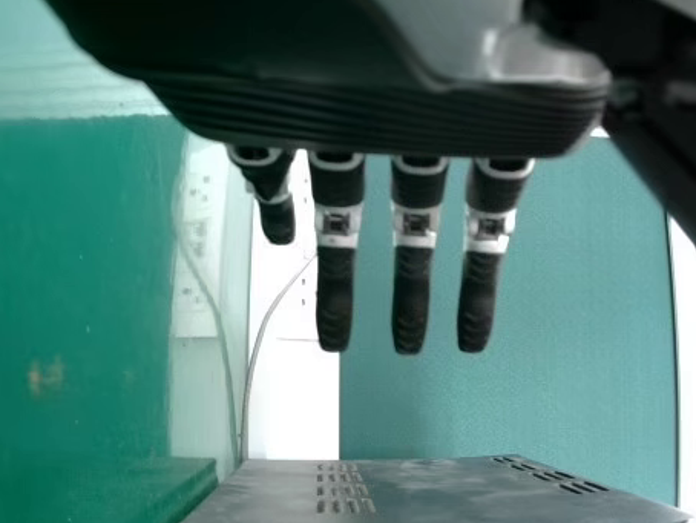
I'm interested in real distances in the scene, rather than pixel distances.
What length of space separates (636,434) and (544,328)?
0.21 m

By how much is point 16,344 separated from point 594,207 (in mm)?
796

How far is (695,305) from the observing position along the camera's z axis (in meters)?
0.80

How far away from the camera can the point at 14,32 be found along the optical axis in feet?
0.52

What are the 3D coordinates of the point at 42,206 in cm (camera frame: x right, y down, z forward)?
(-10.3, -1.9, 18.4)

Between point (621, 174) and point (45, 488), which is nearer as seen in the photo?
point (45, 488)

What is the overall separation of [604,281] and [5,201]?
2.566ft

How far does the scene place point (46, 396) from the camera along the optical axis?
17.9cm

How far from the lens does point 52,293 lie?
0.623 feet

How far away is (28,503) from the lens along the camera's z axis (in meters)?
0.16

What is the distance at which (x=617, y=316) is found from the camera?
0.78 meters

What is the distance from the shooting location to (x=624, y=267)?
31.25 inches

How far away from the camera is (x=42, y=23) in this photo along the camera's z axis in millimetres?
178

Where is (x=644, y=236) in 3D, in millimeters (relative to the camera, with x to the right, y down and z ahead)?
(440, -39, 808)

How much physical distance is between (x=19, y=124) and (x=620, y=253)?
0.80m

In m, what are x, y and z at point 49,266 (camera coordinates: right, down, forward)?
(-0.103, 0.001, 0.188)

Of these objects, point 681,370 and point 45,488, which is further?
point 681,370

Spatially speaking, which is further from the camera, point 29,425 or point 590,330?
point 590,330

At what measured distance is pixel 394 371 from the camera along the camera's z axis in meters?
0.72

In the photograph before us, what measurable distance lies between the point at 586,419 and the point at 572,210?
0.29m

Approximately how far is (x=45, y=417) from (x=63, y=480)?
0.03 meters
